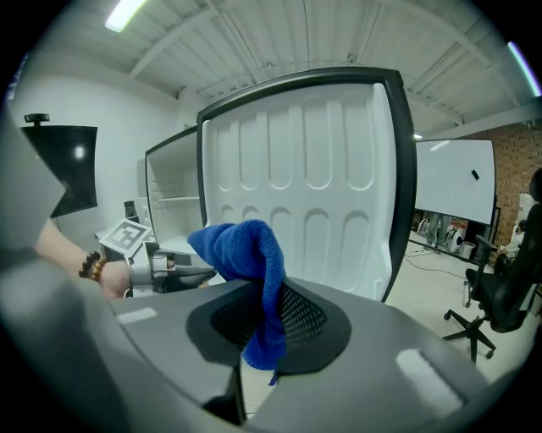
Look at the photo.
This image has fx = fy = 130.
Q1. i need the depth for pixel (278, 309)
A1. 0.089 m

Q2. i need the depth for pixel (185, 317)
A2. 0.043 m

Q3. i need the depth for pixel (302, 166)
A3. 0.187 m

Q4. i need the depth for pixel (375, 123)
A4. 0.129 m

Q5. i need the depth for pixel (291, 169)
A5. 0.195 m

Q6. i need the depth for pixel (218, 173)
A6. 0.256 m

